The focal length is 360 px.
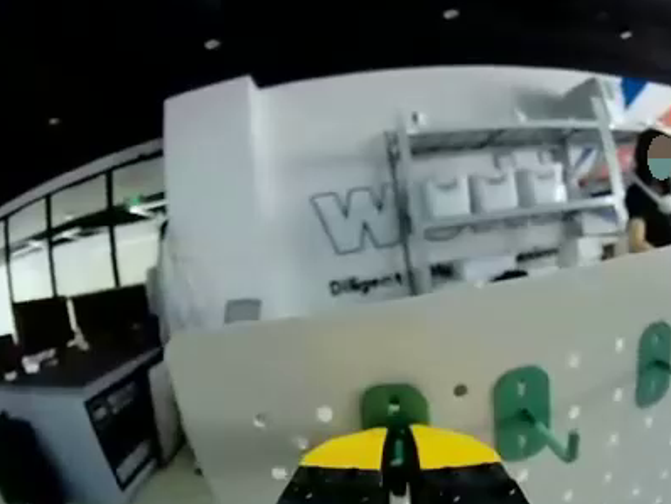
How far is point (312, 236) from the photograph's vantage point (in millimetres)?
2640

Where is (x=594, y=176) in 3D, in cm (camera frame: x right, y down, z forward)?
(194.4, -60.5, 217.1)

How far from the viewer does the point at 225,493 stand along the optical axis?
0.423ft

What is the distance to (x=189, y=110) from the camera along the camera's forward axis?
8.028 ft

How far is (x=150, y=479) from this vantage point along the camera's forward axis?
1713 mm

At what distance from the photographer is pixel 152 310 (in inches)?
89.97

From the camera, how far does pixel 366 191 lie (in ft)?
8.567

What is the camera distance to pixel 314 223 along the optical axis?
263.9 cm

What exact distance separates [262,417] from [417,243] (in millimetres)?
1934

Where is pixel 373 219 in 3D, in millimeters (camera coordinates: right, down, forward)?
(275, -234, 2611)

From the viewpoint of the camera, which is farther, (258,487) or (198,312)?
(198,312)

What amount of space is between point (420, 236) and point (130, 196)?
290.7 centimetres

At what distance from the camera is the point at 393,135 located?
2.551 m

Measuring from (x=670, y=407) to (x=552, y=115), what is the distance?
3.150 m

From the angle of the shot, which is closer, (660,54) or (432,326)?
(432,326)

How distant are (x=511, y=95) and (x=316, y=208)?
1861mm

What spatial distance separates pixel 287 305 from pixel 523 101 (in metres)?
2.522

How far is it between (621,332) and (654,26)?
11.125 ft

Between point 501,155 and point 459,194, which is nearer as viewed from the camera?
point 459,194

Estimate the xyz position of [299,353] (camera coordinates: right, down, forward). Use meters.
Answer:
(-0.014, 0.036, 0.125)

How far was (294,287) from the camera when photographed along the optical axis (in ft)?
8.694
